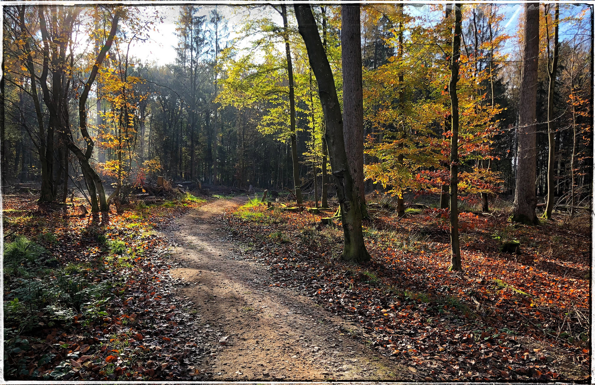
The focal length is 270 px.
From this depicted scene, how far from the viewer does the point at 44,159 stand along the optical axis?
12.1m

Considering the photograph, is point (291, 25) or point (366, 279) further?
point (291, 25)

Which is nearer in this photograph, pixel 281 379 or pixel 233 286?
pixel 281 379

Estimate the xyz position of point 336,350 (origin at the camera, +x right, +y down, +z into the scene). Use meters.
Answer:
(0.48, 1.96, 3.29)

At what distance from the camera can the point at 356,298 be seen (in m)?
4.78

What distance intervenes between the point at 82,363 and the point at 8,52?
19.7 ft

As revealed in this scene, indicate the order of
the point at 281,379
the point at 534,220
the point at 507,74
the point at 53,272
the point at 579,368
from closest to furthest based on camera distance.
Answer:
the point at 281,379, the point at 579,368, the point at 53,272, the point at 534,220, the point at 507,74

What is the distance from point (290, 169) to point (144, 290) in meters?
33.3

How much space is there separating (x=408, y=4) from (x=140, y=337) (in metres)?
6.52

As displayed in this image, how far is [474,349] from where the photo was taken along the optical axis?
344 centimetres

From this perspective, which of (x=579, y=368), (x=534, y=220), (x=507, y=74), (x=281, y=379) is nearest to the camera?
(x=281, y=379)

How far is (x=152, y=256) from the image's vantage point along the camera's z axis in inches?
271

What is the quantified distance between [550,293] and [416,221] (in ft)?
20.6

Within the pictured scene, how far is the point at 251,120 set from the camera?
92.9 ft

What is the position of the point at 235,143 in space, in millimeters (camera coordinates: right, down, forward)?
(-8940, -7013, 38250)

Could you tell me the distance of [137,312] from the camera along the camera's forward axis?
159 inches

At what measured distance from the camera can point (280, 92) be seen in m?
14.6

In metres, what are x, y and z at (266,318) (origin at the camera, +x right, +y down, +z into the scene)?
(-0.47, 1.92, 4.02)

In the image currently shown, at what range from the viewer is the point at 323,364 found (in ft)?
9.84

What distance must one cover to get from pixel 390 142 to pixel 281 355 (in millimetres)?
11460

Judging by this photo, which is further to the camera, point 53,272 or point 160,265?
point 160,265

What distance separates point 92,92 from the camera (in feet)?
43.8

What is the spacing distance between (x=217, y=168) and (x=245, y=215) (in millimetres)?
26855
